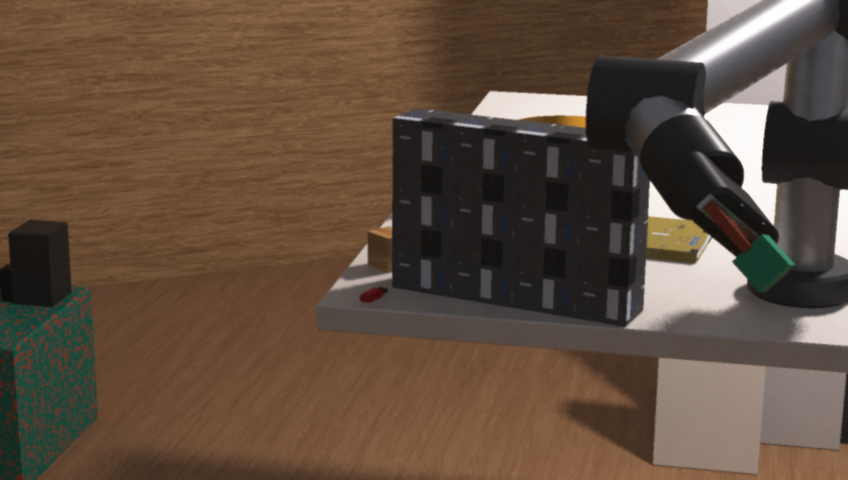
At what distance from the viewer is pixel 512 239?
175.4 cm

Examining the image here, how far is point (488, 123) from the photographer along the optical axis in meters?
1.758

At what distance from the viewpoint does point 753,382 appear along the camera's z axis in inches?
130.85

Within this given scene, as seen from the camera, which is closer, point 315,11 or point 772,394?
point 772,394

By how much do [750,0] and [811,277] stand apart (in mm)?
1592

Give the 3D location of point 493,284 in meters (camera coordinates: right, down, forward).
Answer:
(0.076, 0.049, 1.779)

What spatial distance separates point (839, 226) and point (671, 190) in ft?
2.499

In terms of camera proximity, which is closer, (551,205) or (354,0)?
(551,205)

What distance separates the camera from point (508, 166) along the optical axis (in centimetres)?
173.3

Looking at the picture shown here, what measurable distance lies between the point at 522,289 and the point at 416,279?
12.9cm

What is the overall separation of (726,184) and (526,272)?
42.7cm

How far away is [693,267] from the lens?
1919 mm

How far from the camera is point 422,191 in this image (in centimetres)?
178.8

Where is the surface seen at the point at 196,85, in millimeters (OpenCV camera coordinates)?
(-626, -425, 4460)

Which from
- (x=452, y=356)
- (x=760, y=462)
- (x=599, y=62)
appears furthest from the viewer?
(x=452, y=356)

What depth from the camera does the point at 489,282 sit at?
178.1 cm

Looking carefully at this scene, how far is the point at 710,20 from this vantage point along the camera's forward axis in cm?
328.9
